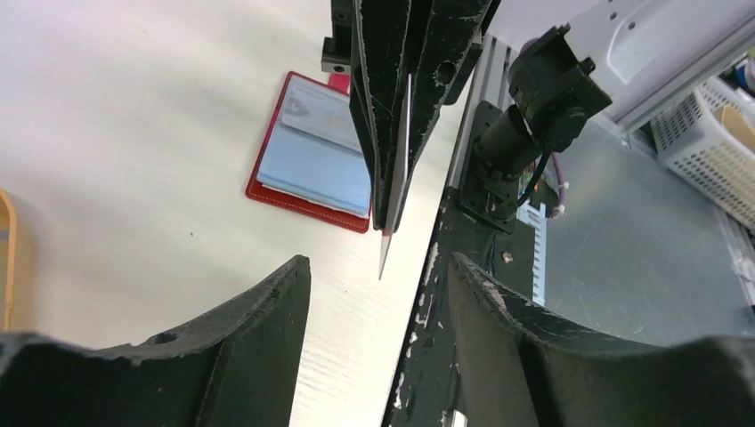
Direction to move the gripper sideways, toward the tan oval tray at pixel (17, 249): left.
toward the tan oval tray at pixel (17, 249), the camera-relative depth direction for the red card holder at pixel (260, 193): closer
Horizontally in the image, the red card holder at pixel (260, 193) is, relative to the tan oval tray at pixel (17, 249), to the right.
